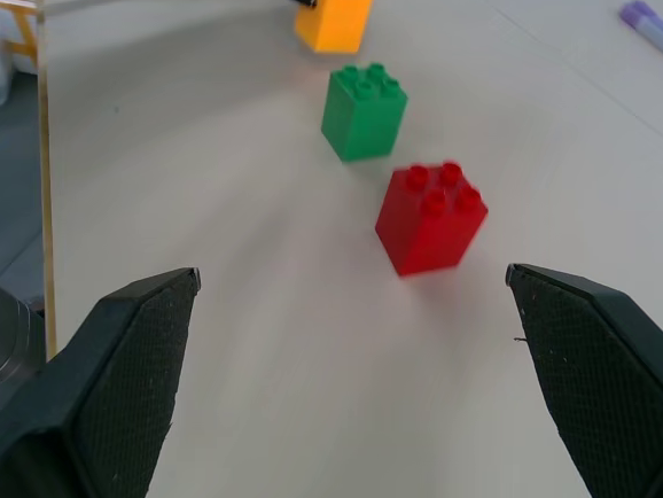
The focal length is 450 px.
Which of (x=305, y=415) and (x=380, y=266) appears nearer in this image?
(x=305, y=415)

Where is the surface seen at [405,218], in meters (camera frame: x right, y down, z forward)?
(0.031, -0.013, 0.192)

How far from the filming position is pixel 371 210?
0.749 feet

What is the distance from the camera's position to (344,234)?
0.705 feet

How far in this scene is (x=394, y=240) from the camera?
8.00 inches

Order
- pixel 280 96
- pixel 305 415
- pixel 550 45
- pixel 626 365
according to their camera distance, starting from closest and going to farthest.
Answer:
pixel 626 365 < pixel 305 415 < pixel 280 96 < pixel 550 45

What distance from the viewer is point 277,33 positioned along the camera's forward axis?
332mm

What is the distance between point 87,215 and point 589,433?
0.662 ft

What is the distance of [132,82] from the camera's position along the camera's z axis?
0.881 ft

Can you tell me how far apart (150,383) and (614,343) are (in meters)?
0.073

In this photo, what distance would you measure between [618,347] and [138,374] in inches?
2.86

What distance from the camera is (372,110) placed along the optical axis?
231 millimetres

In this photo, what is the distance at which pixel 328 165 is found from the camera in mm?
246

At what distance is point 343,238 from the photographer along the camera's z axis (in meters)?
0.214

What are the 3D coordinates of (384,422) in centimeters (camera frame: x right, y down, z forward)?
(1.9, 6.1, 15.8)

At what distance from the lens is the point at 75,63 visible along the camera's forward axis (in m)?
0.272

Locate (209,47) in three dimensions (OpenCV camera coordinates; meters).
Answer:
(-0.083, -0.137, 0.306)

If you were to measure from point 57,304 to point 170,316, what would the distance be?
0.113 m

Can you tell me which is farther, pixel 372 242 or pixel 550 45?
pixel 550 45

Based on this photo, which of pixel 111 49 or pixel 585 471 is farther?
pixel 111 49

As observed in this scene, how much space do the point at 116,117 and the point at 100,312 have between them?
0.209m

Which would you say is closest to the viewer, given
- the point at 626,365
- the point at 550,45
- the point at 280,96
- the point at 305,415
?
the point at 626,365

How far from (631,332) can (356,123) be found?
0.185 meters
